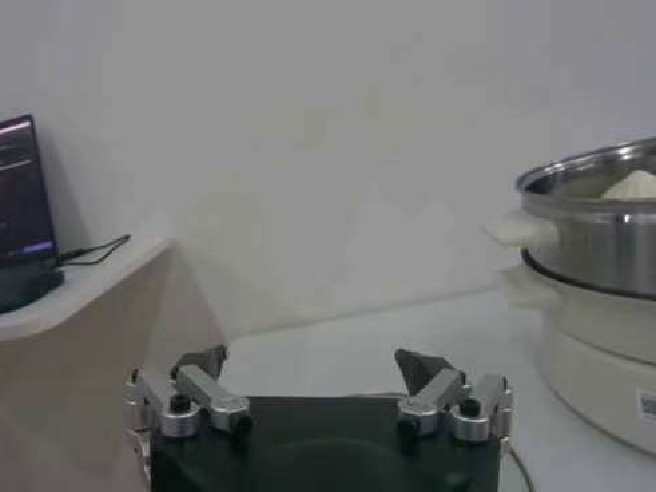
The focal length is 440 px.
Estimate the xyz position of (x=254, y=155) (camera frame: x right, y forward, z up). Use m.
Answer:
(-0.121, 0.711, 0.147)

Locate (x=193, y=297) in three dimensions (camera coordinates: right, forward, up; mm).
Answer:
(-244, 775, -92)

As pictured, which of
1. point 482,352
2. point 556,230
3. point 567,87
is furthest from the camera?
point 567,87

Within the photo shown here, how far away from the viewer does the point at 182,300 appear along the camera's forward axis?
2.550 ft

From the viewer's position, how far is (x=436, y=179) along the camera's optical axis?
709 mm

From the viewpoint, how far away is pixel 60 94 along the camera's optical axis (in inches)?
27.65

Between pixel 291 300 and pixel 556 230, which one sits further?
pixel 291 300

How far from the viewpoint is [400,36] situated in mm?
660

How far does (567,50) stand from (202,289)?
0.681 m

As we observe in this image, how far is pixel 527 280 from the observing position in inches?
17.16

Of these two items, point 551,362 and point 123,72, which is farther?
point 123,72

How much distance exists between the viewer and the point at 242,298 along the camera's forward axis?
0.771 m

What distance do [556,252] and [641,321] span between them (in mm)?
80

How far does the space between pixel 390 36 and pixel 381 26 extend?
0.068 feet

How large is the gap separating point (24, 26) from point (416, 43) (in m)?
0.628

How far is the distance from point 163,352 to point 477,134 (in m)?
0.663

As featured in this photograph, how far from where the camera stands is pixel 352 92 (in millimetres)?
681

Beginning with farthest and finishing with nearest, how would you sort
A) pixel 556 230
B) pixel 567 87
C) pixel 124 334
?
pixel 124 334 > pixel 567 87 > pixel 556 230

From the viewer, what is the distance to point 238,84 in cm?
68.5

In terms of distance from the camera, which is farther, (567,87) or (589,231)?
(567,87)

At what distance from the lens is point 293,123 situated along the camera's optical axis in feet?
2.284

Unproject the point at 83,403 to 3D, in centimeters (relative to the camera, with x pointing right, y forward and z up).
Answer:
(-48.9, 83.8, -31.4)

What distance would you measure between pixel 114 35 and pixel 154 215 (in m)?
0.294
